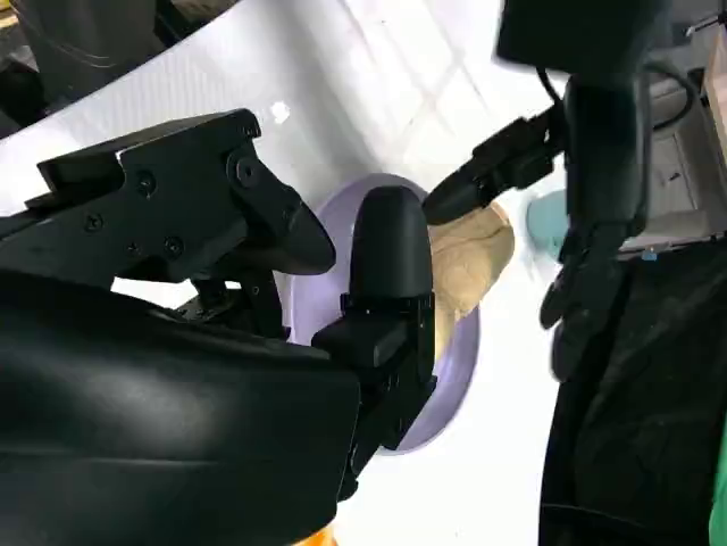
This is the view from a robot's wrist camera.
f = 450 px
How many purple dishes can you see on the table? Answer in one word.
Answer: One
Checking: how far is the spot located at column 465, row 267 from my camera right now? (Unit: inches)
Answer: 12.4
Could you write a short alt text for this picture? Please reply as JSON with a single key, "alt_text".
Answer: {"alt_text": "Black robotic hands working over a purple oval dish on a white table"}
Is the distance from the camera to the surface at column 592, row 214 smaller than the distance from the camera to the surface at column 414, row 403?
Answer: No
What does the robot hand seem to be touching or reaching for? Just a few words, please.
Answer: A tan, soft-looking item
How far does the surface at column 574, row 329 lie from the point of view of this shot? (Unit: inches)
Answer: 9.0
